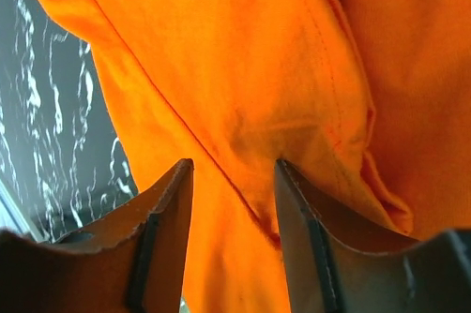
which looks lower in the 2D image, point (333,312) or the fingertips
Point (333,312).
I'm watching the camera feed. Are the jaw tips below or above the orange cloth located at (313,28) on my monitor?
Below.
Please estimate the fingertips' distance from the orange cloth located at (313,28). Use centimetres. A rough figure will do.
6 centimeters.
